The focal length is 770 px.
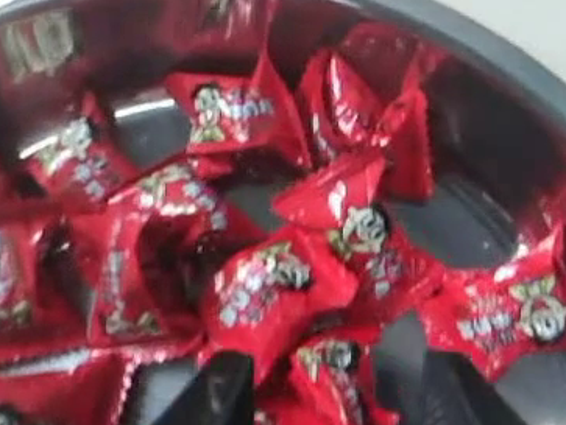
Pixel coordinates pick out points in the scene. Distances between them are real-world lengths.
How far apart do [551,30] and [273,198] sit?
96 millimetres

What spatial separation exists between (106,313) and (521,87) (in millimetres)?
105

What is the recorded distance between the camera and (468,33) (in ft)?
0.546

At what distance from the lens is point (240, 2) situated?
0.179 metres

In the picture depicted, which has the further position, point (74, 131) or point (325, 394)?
point (74, 131)

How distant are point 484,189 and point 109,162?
9.3 cm

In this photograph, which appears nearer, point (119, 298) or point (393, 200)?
point (119, 298)

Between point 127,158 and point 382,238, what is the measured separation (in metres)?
0.069

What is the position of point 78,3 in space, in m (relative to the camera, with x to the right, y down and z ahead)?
(-0.046, -0.047, 0.178)

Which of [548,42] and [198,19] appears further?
[548,42]

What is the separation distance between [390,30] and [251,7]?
0.033 meters

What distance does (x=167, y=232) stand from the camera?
0.585 feet

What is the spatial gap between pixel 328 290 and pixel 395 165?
0.035 m

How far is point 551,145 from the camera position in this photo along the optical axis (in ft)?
0.553

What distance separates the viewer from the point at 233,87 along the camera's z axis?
186mm

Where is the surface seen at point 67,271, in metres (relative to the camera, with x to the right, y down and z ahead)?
(-0.052, 0.014, 0.192)

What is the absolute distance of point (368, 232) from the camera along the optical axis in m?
0.175

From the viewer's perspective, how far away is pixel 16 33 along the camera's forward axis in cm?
18.0

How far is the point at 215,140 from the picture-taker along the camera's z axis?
185 millimetres

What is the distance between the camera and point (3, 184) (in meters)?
0.188

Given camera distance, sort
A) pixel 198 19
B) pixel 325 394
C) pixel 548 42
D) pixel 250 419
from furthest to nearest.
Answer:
pixel 548 42, pixel 198 19, pixel 325 394, pixel 250 419

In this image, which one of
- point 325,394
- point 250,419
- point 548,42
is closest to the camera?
point 250,419

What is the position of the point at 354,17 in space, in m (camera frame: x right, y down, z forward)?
(0.016, -0.044, 0.174)
